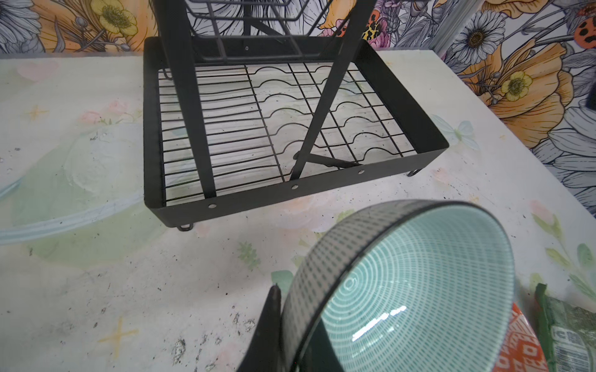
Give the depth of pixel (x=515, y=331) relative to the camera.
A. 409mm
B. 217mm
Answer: B
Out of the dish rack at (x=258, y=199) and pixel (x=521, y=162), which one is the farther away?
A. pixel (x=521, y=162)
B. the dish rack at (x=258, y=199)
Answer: A
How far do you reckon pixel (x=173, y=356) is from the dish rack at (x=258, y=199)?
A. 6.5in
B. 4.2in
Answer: A
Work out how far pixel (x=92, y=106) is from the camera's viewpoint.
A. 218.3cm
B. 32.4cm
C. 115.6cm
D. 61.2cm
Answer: B
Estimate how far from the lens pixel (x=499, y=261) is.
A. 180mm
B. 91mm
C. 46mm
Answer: B
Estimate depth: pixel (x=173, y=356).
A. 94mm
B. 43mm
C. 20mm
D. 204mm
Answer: D
